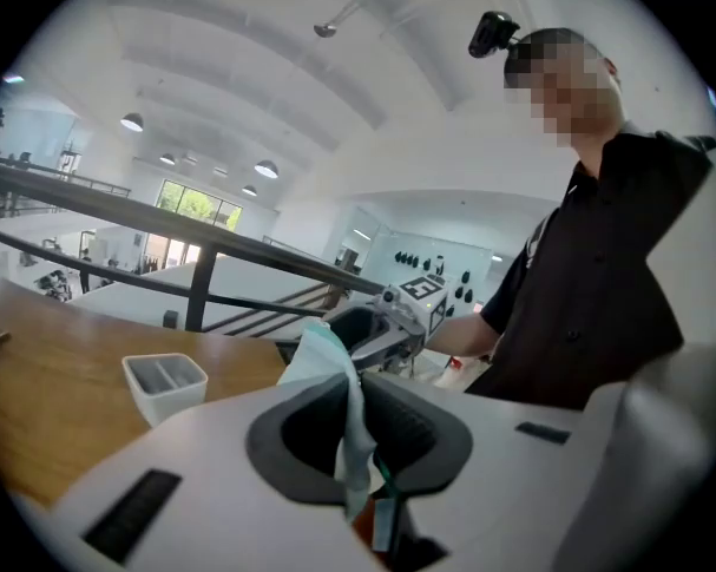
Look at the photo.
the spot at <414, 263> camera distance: 4.02m
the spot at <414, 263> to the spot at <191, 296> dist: 4.07m
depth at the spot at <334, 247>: 3.54m
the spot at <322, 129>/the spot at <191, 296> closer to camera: the spot at <191, 296>
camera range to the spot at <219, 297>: 0.55m
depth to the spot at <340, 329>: 0.25m
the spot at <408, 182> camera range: 2.00m
